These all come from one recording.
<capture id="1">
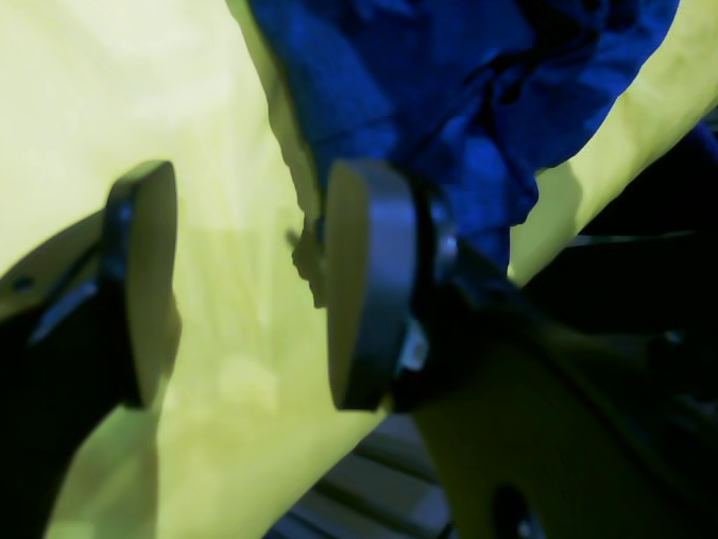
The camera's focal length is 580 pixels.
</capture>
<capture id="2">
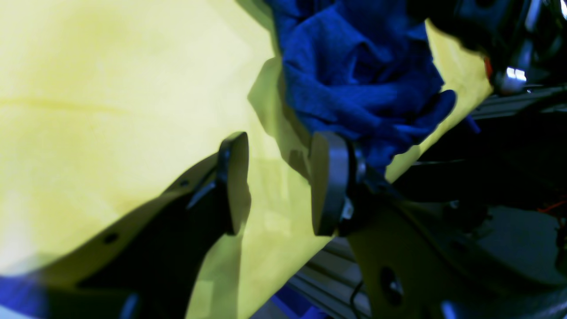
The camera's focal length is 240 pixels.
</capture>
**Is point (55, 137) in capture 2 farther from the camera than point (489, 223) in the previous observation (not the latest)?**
No.

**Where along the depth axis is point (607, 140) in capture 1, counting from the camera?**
14.2 in.

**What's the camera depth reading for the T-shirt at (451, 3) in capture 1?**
8.1 in.

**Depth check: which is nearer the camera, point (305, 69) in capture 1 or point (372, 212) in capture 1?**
Point (372, 212) in capture 1.

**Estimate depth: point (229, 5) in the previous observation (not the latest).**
7.2 in.

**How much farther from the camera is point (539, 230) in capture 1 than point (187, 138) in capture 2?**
6.5 in.

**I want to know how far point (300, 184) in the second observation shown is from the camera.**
8.0 in.

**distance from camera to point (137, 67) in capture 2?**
5.3 in.

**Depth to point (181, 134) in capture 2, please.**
5.9 in.

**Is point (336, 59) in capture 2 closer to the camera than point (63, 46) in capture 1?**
No.

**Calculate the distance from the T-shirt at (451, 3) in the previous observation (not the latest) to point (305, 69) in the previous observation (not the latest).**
2.4 in.

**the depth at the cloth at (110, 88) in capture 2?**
5.1 in.

